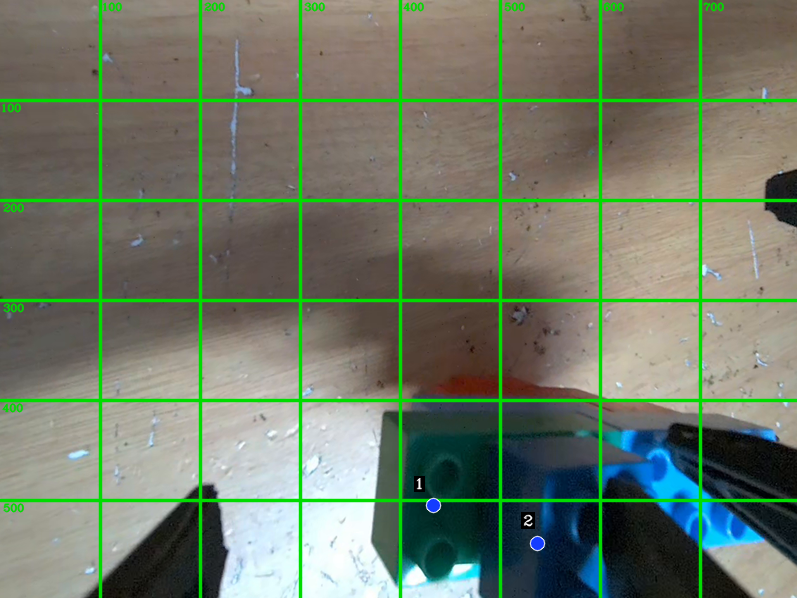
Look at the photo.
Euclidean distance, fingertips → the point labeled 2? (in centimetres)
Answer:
approximately 2.6 cm
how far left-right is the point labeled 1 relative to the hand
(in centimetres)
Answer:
right: 0.7 cm
